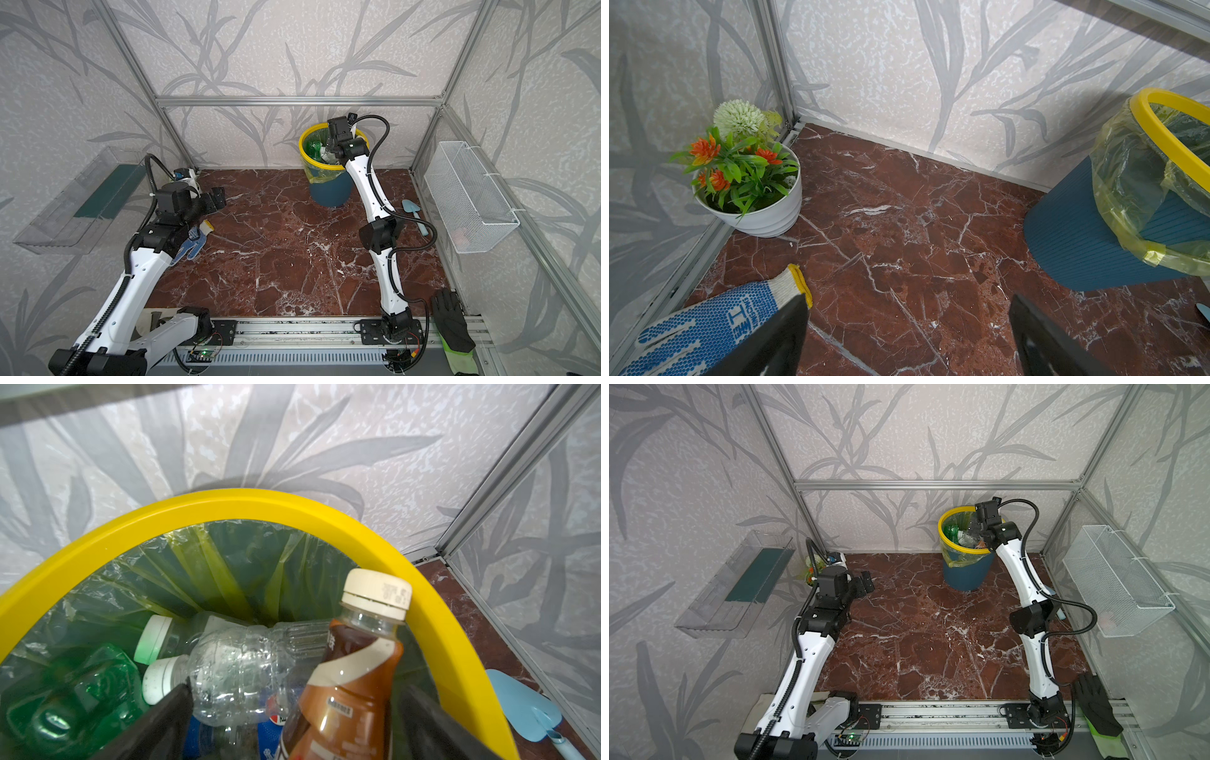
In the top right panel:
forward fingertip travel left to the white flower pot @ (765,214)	184 millimeters
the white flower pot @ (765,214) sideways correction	194 millimeters to the left
